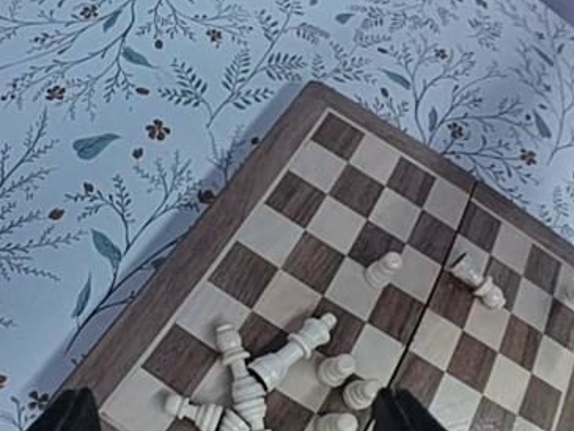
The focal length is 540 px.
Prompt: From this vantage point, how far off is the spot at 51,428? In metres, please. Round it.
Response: 0.08 m

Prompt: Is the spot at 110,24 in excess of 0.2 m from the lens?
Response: Yes

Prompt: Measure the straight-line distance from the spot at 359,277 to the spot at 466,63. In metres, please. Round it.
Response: 0.27 m

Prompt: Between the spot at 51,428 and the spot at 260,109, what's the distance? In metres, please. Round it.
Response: 0.33 m

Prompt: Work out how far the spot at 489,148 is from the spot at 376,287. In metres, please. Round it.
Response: 0.19 m

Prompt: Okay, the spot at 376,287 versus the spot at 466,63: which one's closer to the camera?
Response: The spot at 376,287

